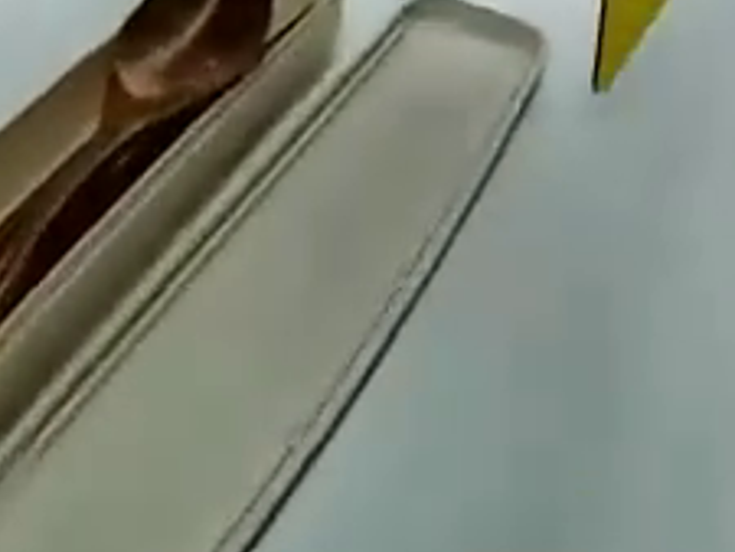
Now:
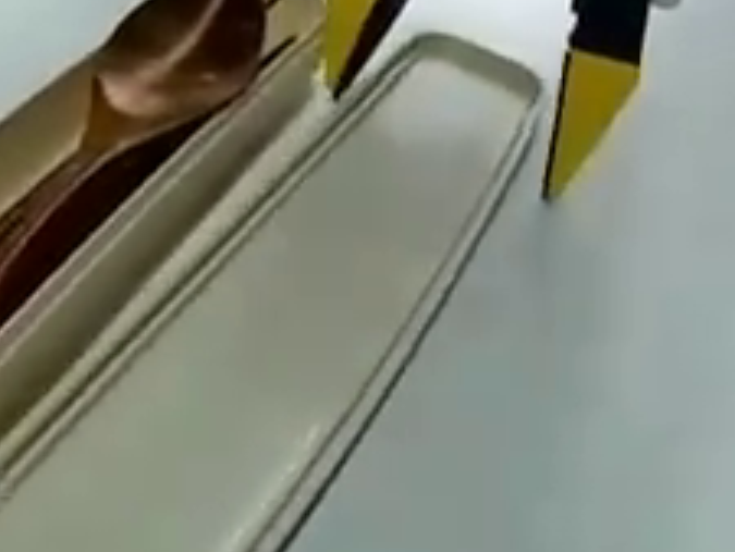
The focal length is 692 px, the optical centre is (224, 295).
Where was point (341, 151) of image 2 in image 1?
[341, 119]
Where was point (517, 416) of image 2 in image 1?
[513, 369]
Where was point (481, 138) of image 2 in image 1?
[487, 97]
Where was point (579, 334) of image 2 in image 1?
[579, 288]
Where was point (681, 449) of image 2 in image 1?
[679, 401]
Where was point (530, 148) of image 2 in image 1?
[537, 104]
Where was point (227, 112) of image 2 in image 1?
[230, 88]
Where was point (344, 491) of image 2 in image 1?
[343, 441]
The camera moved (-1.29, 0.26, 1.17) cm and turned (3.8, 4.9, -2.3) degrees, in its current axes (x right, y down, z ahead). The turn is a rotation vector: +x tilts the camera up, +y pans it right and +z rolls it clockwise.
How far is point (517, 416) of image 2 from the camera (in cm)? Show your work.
In image 1: (513, 369)
Lens distortion: too large to triangulate
Estimated depth ≈ 15.1 cm
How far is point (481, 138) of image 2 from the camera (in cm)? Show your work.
In image 1: (487, 97)
Lens distortion: too large to triangulate
Estimated depth ≈ 21.2 cm
